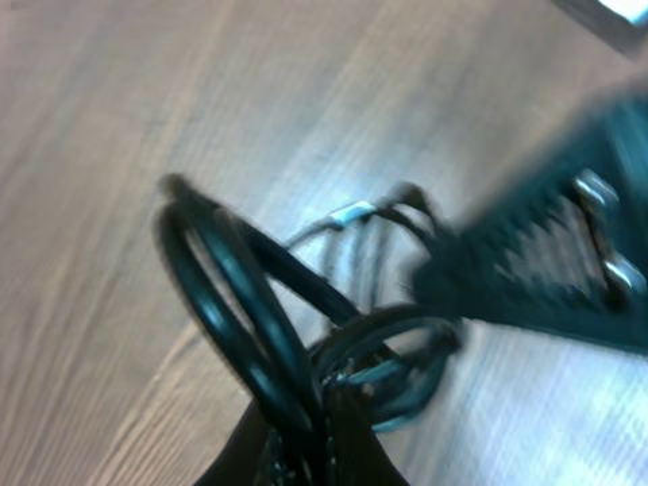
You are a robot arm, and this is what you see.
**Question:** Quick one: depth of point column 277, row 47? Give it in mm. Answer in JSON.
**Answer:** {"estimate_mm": 356}

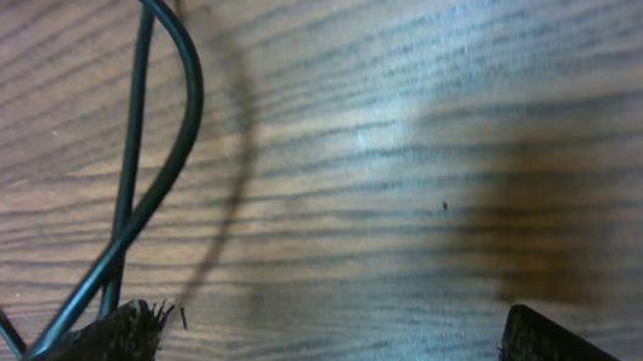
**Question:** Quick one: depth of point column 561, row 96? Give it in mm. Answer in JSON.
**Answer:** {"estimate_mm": 97}

